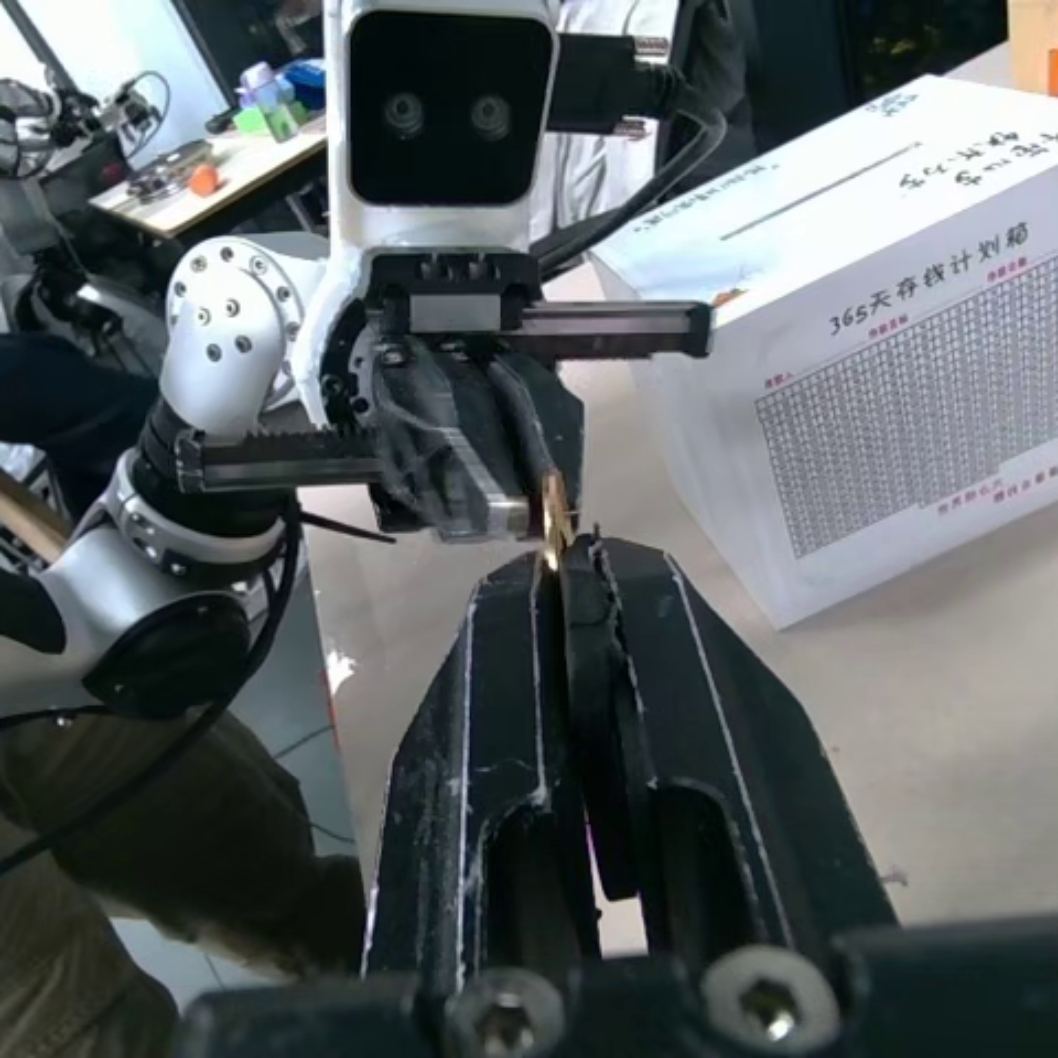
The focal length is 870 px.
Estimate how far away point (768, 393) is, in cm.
29.5
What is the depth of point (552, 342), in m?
0.185
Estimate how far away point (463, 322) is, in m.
0.179
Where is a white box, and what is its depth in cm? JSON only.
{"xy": [924, 274], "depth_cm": 28.1}
